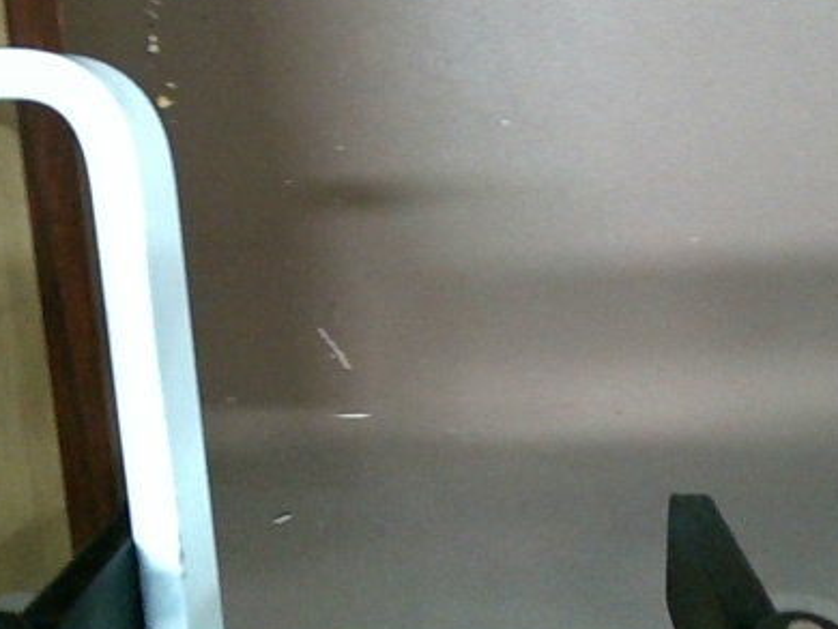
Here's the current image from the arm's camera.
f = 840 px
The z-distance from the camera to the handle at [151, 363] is 12.3 cm.
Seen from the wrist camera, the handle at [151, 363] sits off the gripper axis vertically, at 4.1 cm up.
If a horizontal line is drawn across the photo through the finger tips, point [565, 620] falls below it.
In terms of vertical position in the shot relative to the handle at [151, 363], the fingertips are further down.
